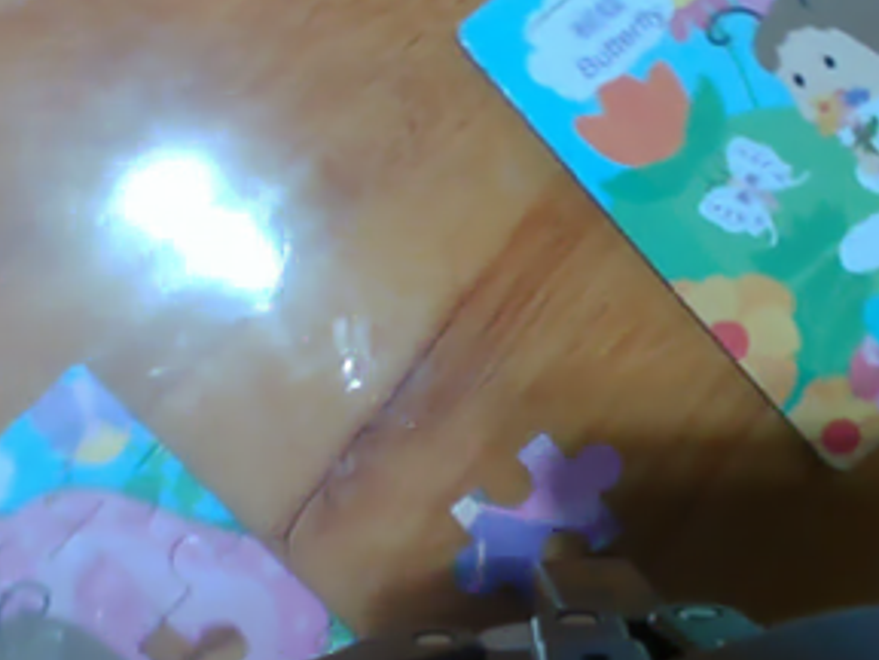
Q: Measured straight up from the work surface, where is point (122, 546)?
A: approximately 0.0 centimeters
